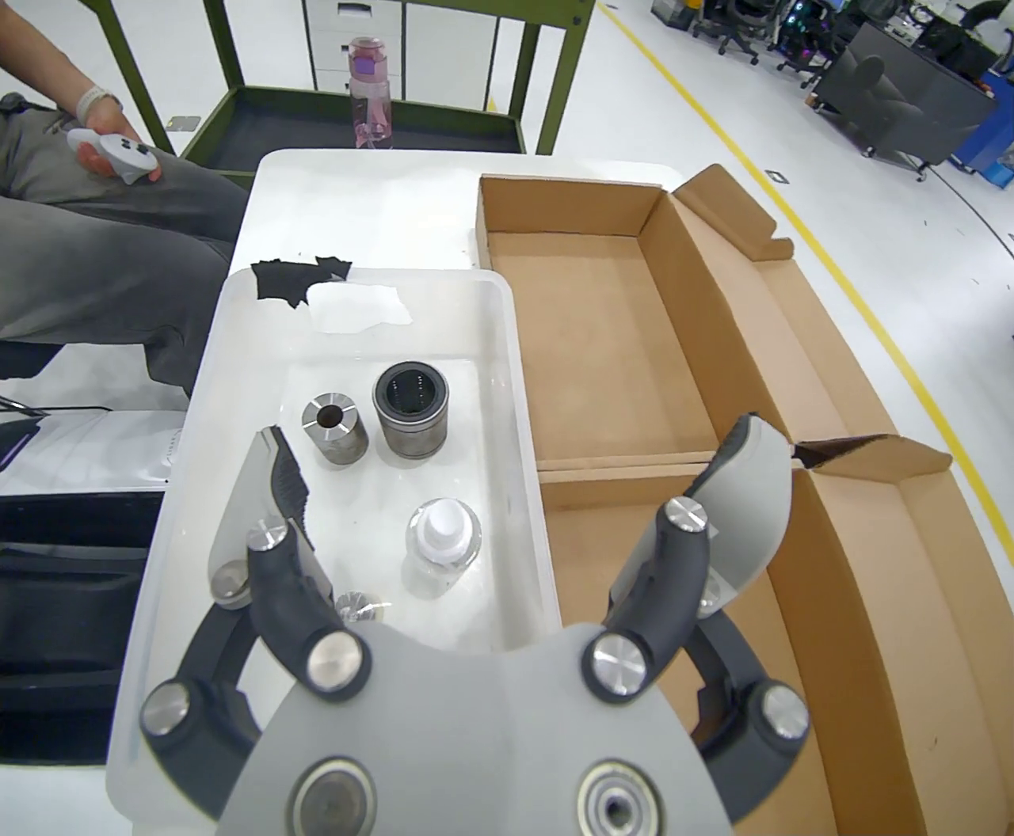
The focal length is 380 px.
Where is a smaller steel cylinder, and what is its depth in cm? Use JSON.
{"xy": [334, 428], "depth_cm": 26.4}
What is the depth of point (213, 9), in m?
0.675
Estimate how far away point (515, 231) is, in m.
0.451
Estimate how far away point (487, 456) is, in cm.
31.8
